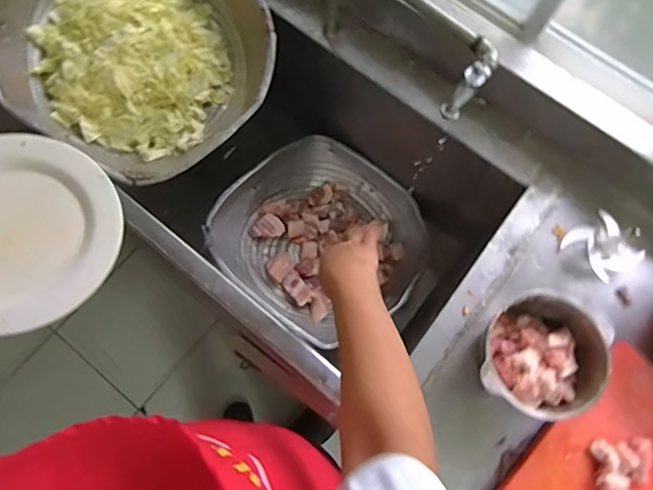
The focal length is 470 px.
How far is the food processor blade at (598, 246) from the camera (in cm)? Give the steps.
Endpoints: (578, 226), (622, 273)
Real size ≈ 10.4 cm
Apparent size = √((622 - 578)² + (273 - 226)²) = 64 px
Depth = focal length · real size / apparent size = 470 · 10.4 / 64 = 76.4 cm
